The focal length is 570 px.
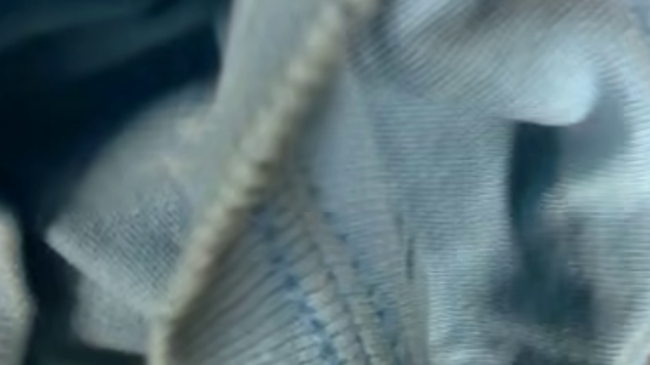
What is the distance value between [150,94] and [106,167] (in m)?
0.02

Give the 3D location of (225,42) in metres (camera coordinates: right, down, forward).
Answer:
(-0.019, -0.027, 0.113)

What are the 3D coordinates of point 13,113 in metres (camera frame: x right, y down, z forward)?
(-0.064, -0.014, 0.126)

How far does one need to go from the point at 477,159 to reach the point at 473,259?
2.4 cm

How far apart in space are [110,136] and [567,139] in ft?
0.31

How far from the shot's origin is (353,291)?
0.09 m

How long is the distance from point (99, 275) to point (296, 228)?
0.06 meters

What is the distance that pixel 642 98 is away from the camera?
0.325ft

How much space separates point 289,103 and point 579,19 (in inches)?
2.14

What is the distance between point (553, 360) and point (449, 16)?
3.23 inches

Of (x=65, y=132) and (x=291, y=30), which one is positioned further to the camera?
(x=65, y=132)

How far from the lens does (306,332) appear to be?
0.08 metres

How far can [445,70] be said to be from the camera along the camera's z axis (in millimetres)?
107

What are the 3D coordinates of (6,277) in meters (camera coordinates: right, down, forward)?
(-0.069, 0.021, 0.132)

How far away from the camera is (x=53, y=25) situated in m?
0.12

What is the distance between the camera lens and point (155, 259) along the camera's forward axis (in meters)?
0.13

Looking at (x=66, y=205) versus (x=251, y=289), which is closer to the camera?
(x=251, y=289)

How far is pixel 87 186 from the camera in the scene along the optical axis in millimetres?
128

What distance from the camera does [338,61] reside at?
0.348 feet

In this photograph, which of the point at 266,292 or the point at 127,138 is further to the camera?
the point at 127,138

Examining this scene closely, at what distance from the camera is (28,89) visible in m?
0.12
